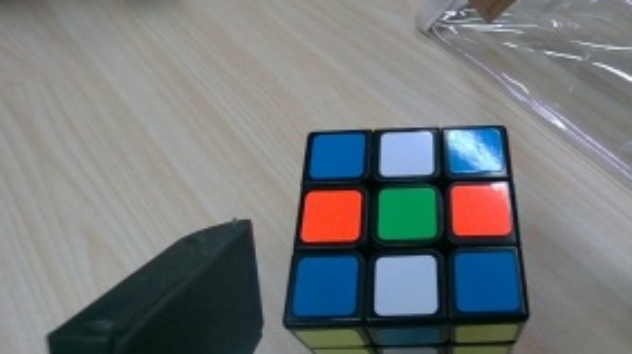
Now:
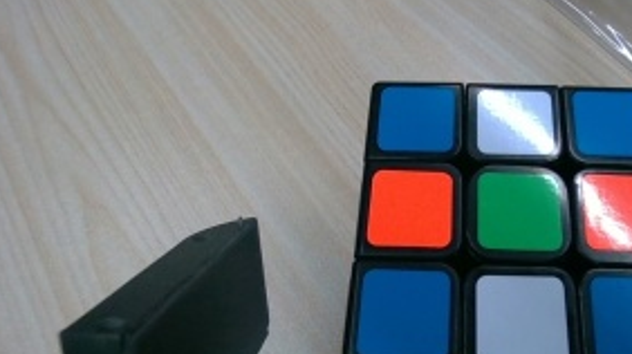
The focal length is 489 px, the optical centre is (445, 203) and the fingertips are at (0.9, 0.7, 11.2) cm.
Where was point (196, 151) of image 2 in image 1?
[181, 197]
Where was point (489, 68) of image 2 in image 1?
[418, 118]
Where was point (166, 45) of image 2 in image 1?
[157, 115]
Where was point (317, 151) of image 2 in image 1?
[279, 191]
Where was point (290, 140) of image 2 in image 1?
[258, 184]
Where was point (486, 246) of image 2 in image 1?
[383, 238]
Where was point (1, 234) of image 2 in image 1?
[20, 272]
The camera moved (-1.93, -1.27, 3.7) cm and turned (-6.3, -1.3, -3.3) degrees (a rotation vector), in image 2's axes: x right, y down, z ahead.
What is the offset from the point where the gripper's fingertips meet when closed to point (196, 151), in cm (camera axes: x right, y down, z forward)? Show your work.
In image 1: (181, 197)
Lens distortion: small
Corrected for the turn = (181, 197) rotated by (6.3, 1.3, 3.3) degrees = (195, 128)
Shift in y = 128 − 151 = -23 px
Pixels from centre = 128 − 203 = -75 px
Depth = (focal length × move down − pixels from centre × move ahead) / shift = (489 × (-1.27) − (-75) × 3.7) / (-23) = (-621.03 − (-277.5)) / (-23) = -343.53 / (-23) = 14.9 cm
Right of the camera = (x − centre x) × depth / focal length = (196 − 445) × 14.9 / 489 = -7.6 cm
Down from the camera = (y − centre y) × depth / focal length = (151 − 203) × 14.9 / 489 = -1.6 cm
Offset = (right, down, depth) − fingertips = (-7.6, -1.6, 14.9) − (0.9, 0.7, 11.2) = (-8.5, -2.3, 3.7) cm
Is that point where the fingertips would close? no
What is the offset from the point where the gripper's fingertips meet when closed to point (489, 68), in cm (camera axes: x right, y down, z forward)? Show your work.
In image 1: (418, 118)
Lens distortion: small
Corrected for the turn = (418, 118) rotated by (6.3, 1.3, 3.3) degrees = (435, 60)
Shift in x = 435 − 489 = -54 px
Pixels from centre = 435 − 445 = -10 px
Depth = (focal length × move right − pixels from centre × move ahead) / shift = (489 × (-1.93) − (-10) × 3.7) / (-54) = (-943.77 − (-37)) / (-54) = -906.77 / (-54) = 16.8 cm
Right of the camera = (x − centre x) × depth / focal length = (489 − 445) × 16.8 / 489 = 1.5 cm
Down from the camera = (y − centre y) × depth / focal length = (68 − 203) × 16.8 / 489 = -4.6 cm
Offset = (right, down, depth) − fingertips = (1.5, -4.6, 16.8) − (0.9, 0.7, 11.2) = (0.6, -5.3, 5.6) cm
Is that point where the fingertips would close? no
